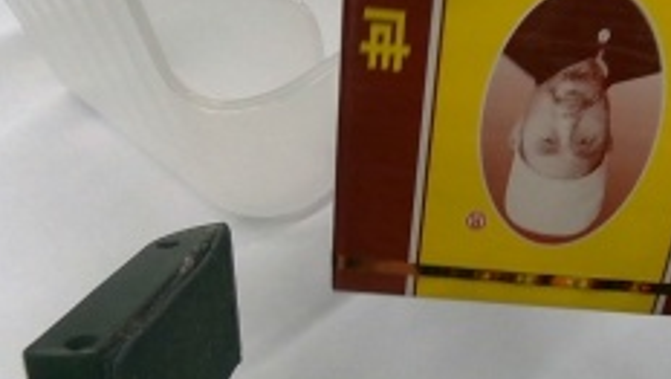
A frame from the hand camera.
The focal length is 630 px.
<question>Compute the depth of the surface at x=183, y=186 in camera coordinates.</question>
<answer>Approximately 21.0 centimeters</answer>
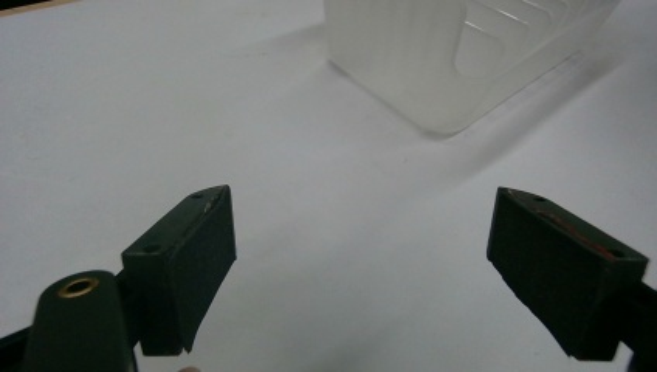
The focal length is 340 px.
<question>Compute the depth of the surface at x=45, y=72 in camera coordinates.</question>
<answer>Approximately 25.7 centimeters</answer>
